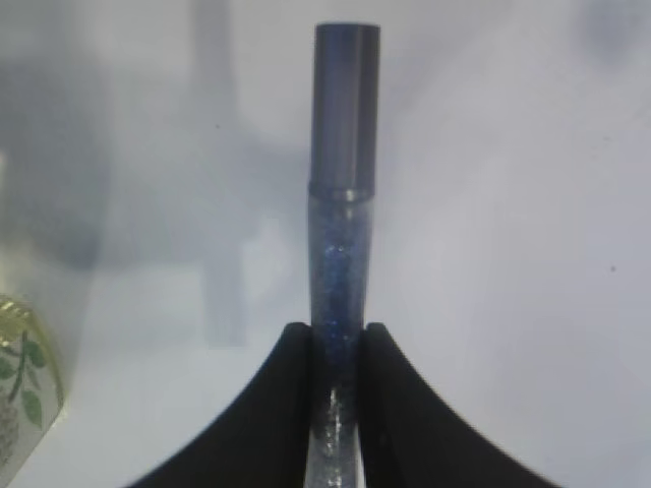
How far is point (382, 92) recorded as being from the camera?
183 millimetres

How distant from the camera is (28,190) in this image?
181mm

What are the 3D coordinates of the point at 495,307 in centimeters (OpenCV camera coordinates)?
(7.2, 3.4, 21.2)

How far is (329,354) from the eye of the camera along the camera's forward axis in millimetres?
107

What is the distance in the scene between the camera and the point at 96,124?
0.177 meters

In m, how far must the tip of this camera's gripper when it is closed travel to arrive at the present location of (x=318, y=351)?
0.014

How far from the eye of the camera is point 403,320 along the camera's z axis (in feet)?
0.688

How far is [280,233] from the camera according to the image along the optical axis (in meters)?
0.194

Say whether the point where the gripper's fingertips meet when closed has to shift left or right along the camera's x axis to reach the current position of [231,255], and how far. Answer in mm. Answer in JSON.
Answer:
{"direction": "left", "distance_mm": 39}

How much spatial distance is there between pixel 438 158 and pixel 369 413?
0.389 feet

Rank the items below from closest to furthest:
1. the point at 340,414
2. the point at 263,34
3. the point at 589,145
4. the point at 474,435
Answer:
the point at 474,435 < the point at 340,414 < the point at 263,34 < the point at 589,145

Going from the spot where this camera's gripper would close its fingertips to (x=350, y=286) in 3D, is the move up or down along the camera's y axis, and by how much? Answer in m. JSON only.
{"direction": "up", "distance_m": 0.019}

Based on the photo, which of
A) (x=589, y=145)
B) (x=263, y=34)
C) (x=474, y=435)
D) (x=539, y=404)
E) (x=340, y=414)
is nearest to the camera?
(x=474, y=435)

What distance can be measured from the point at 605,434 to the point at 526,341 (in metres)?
0.067

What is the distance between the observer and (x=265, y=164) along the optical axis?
0.187 metres

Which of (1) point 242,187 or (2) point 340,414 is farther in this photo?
(1) point 242,187

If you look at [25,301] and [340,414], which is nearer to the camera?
[340,414]

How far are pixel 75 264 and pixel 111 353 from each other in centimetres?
3.9

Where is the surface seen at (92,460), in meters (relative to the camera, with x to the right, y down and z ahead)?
(-0.099, 0.098, 0.213)

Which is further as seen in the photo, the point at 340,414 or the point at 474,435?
the point at 340,414

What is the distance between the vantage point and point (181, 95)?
0.177m

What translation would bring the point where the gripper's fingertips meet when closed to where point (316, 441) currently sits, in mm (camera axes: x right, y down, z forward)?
(-4, 16, -9)

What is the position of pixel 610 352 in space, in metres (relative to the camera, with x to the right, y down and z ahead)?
(0.126, 0.055, 0.223)

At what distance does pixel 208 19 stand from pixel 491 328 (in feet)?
0.540

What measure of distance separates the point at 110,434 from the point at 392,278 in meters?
0.135

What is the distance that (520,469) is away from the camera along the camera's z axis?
0.065m

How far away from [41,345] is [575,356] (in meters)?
0.220
